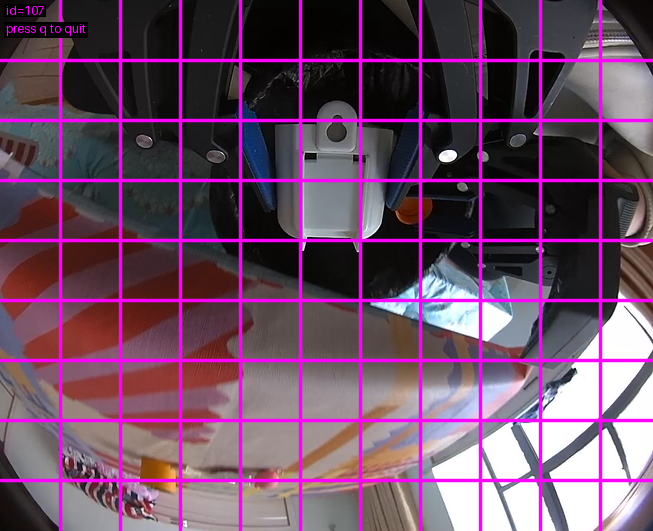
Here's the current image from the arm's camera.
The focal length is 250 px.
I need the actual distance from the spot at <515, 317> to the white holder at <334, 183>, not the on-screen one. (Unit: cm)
154.2
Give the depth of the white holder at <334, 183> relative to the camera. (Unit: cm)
10.2
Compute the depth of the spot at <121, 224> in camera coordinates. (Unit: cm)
10.8
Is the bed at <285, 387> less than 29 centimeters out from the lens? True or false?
true
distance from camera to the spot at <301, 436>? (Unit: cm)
16.4
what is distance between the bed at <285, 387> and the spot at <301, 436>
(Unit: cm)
8.2
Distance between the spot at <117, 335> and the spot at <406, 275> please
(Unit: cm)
24.5
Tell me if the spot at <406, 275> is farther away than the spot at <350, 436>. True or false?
true
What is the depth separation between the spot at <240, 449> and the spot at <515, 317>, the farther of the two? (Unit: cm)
96.8
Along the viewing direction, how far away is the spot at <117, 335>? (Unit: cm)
8.4
